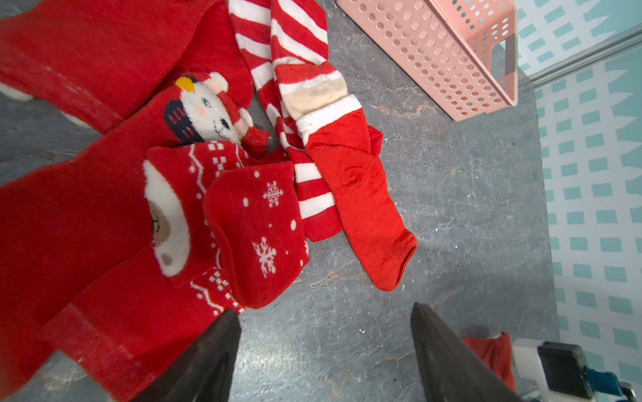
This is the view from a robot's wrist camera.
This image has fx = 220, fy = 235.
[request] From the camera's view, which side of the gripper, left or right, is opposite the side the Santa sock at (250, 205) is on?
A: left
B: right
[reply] B
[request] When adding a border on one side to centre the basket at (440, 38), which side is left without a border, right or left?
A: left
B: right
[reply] A
